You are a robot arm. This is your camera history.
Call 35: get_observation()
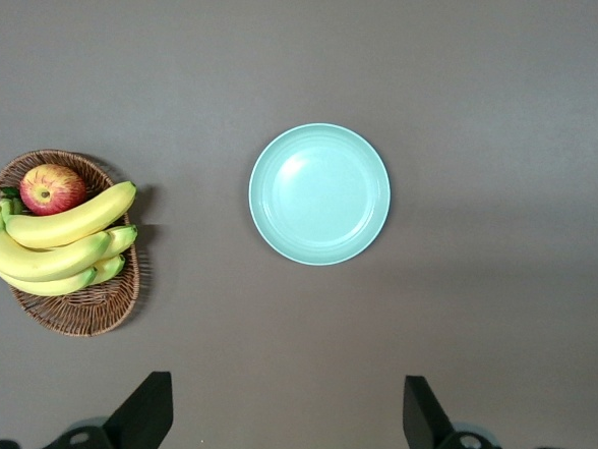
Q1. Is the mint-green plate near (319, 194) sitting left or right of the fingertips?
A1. Should be right.

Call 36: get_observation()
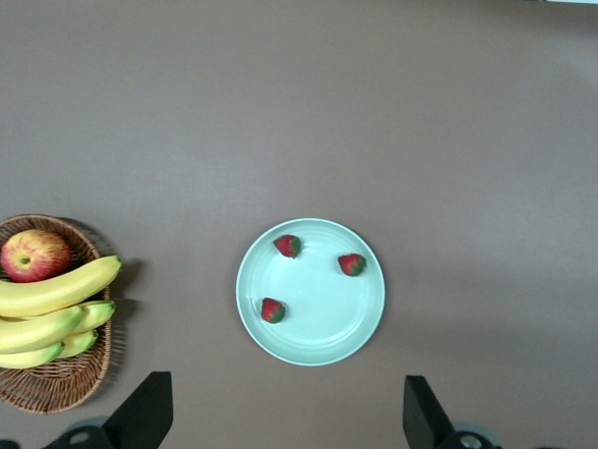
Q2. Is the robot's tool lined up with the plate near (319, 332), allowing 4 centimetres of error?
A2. No

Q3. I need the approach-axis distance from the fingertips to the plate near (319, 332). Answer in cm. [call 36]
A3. 37.8 centimetres from the fingertips.

